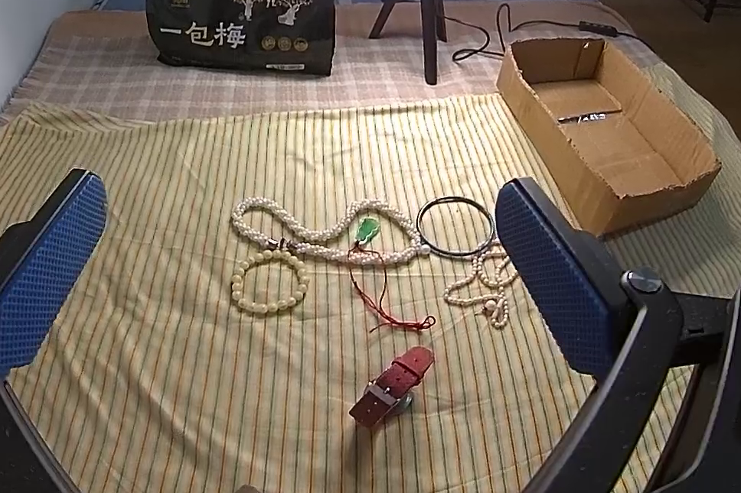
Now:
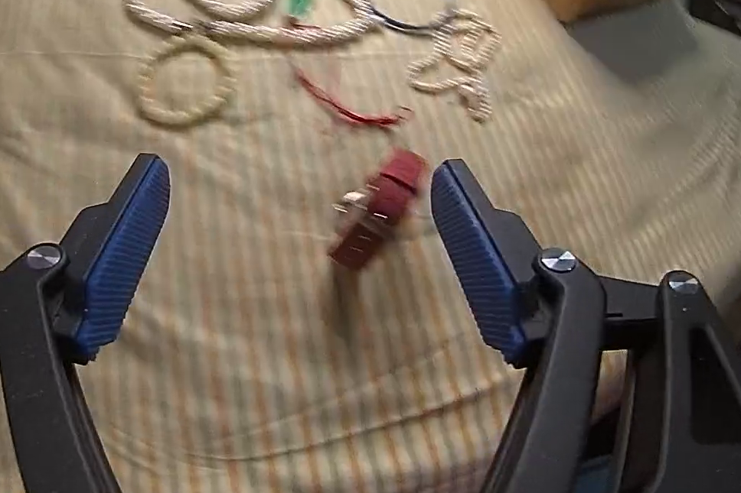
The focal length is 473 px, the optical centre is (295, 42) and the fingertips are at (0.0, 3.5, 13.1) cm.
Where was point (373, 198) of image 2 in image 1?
[382, 378]
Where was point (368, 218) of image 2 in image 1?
[381, 391]
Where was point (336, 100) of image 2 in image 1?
[382, 308]
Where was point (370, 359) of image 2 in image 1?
out of view
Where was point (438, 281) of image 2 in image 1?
[437, 446]
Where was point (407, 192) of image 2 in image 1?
[413, 377]
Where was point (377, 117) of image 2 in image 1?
[412, 322]
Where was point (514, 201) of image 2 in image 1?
[517, 391]
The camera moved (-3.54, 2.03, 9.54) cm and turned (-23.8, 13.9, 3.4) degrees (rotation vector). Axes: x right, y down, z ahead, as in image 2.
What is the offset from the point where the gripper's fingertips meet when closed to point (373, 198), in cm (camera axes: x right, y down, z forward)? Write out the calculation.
Same point in image 1: (382, 378)
Lens distortion: too large to triangulate
Depth ≈ 19.2 cm
Right of the camera ≈ 3.3 cm
Down from the camera ≈ 6.6 cm
From the fingertips = (right, down, depth) − fingertips = (3.3, 6.6, 19.2) − (0.0, 3.5, 13.1) = (3.3, 3.1, 6.1) cm
If I closed now, would that point be between the fingertips? no
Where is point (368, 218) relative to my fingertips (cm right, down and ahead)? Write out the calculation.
Same point in image 1: (381, 391)
Lens distortion: too large to triangulate
Depth ≈ 19.0 cm
Right of the camera ≈ 3.1 cm
Down from the camera ≈ 7.5 cm
From the fingertips = (right, down, depth) − fingertips = (3.1, 7.5, 19.0) − (0.0, 3.5, 13.1) = (3.1, 4.0, 5.9) cm
If I closed now, would that point be between the fingertips? no
